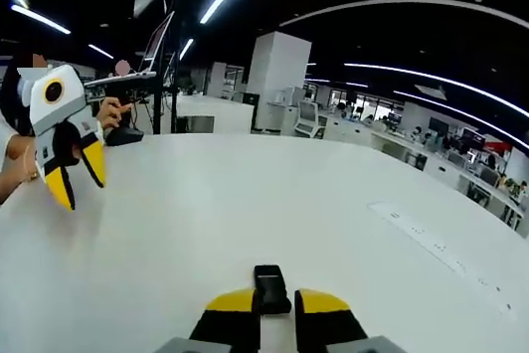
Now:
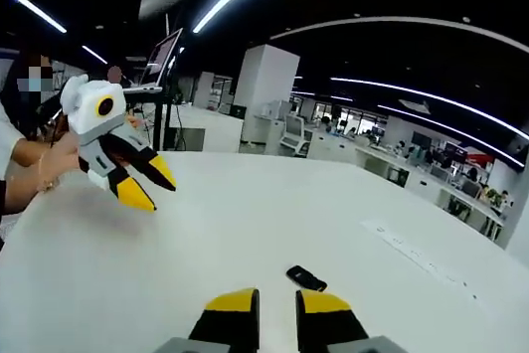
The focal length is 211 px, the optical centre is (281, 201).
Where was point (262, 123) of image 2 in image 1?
[275, 110]
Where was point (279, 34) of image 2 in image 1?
[289, 20]
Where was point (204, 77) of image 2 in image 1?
[216, 67]
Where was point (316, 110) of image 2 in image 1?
[332, 97]
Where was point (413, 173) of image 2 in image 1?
[431, 158]
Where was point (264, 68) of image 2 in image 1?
[276, 55]
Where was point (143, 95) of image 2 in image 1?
[137, 82]
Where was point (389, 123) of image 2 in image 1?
[405, 109]
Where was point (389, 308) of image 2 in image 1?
[397, 333]
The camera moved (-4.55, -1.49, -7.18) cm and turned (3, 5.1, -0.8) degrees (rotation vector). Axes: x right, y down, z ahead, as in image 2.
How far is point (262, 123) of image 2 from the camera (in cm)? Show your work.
In image 1: (275, 110)
Lens distortion: too large to triangulate
Estimated depth ≈ 455.5 cm
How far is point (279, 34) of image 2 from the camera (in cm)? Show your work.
In image 1: (289, 20)
Lens distortion: too large to triangulate
Estimated depth ≈ 340.8 cm
